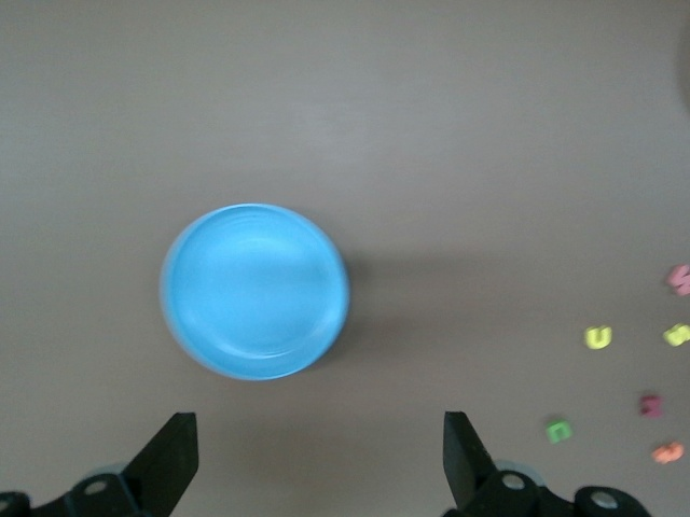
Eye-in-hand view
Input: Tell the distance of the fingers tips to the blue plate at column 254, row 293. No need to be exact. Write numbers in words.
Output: Thirty-two centimetres
